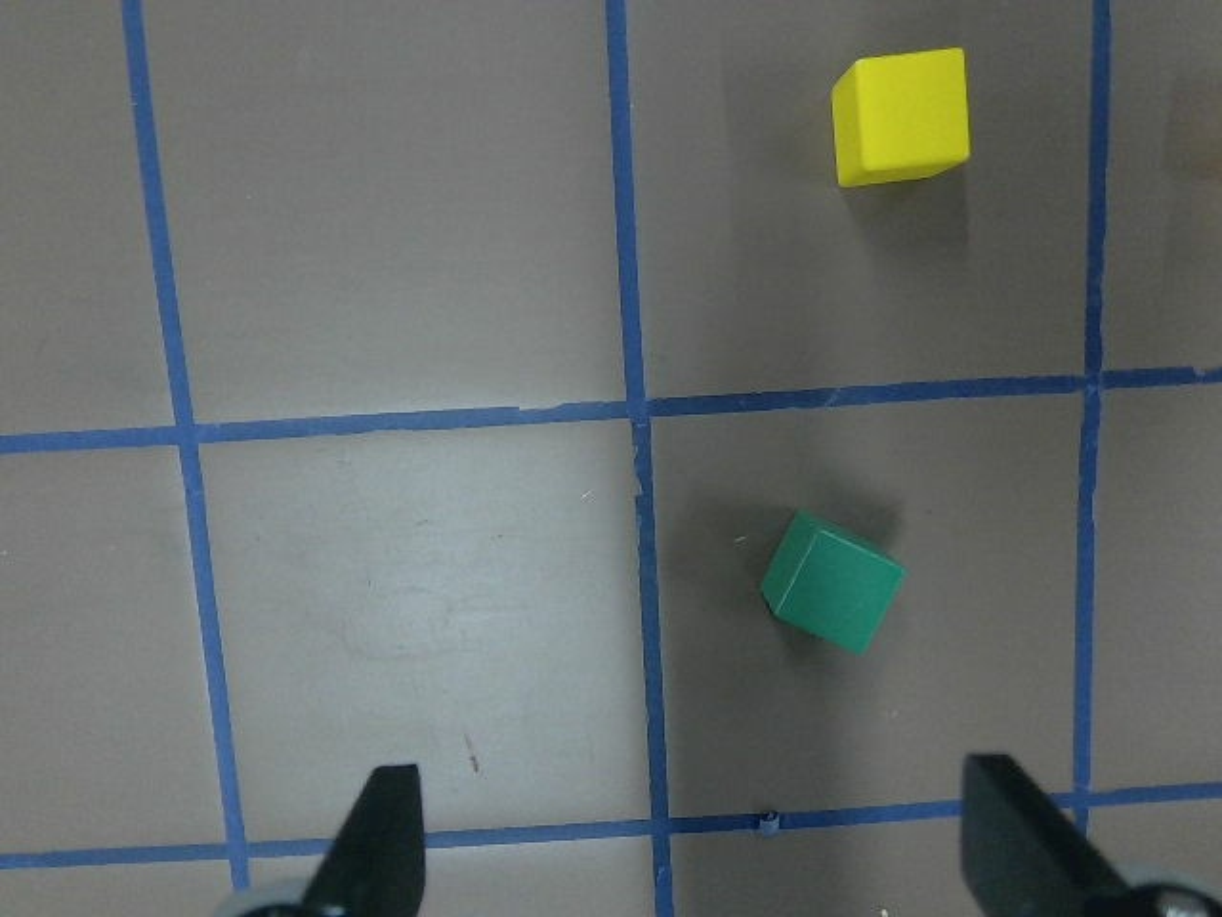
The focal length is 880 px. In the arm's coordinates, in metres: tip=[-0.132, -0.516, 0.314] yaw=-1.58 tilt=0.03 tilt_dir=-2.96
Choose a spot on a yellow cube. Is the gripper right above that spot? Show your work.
Yellow cube: pixel (898, 104)
Going straight down, the gripper lands at: (635, 486)
Offset right in the picture: about 0.121 m
Offset up in the picture: about 0.183 m
Picture right, in the arm's axes = (cos(yaw), sin(yaw)) = (cos(-1.58), sin(-1.58)) = (-0.009, -1.000)
Picture up, in the arm's axes = (-sin(yaw), cos(yaw)) = (1.000, -0.009)
Move = offset right * picture right + offset up * picture up = 0.121 * (-0.009, -1.000) + 0.183 * (1.000, -0.009) = (0.182, -0.123) m
New position = tip + move = (-0.132, -0.516) + (0.182, -0.123) = (0.050, -0.639) m
Length of the move = sqrt(0.182^2 + (-0.123)^2) = 0.220 m
Lined up (within 0.02 m)? 0.220 >= 0.02, so no
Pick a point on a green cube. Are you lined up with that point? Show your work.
Green cube: pixel (829, 583)
Going straight down, the gripper lands at: (635, 486)
Offset right in the picture: about 0.093 m
Offset up in the picture: about -0.042 m
Picture right, in the arm's axes = (cos(yaw), sin(yaw)) = (cos(-1.58), sin(-1.58)) = (-0.009, -1.000)
Picture up, in the arm's axes = (-sin(yaw), cos(yaw)) = (1.000, -0.009)
Move = offset right * picture right + offset up * picture up = 0.093 * (-0.009, -1.000) + (-0.042) * (1.000, -0.009) = (-0.043, -0.093) m
New position = tip + move = (-0.132, -0.516) + (-0.043, -0.093) = (-0.175, -0.609) m
Length of the move = sqrt((-0.043)^2 + (-0.093)^2) = 0.102 m
Lined up (within 0.02 m)? 0.102 >= 0.02, so no
